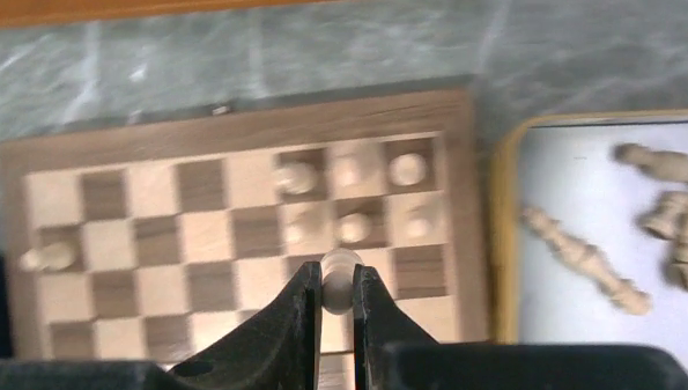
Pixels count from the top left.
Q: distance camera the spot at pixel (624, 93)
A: Roughly 29.2 centimeters.
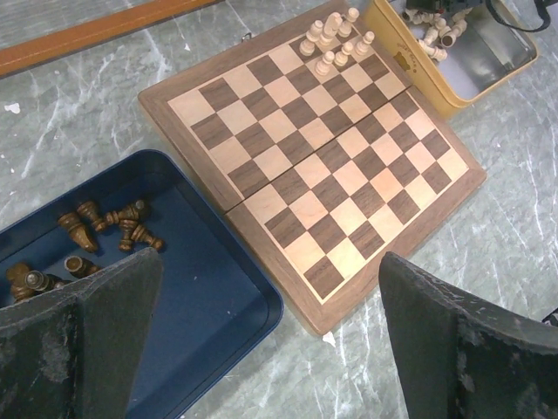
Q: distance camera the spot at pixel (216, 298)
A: Roughly 34.6 centimeters.
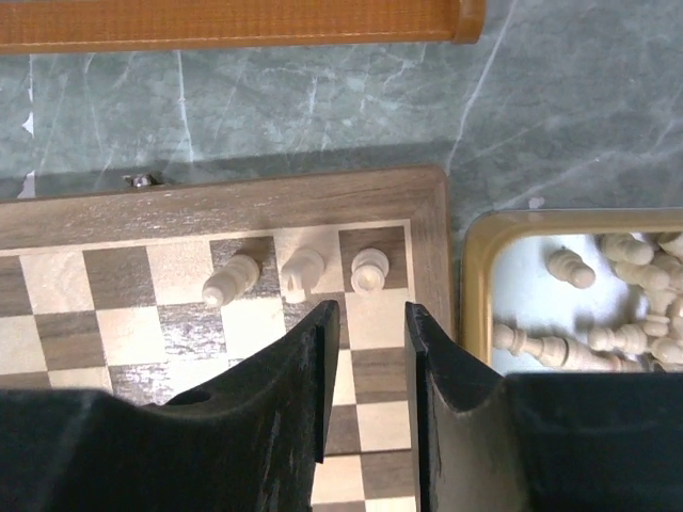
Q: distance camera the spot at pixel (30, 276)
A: Roughly 23.8 centimeters.
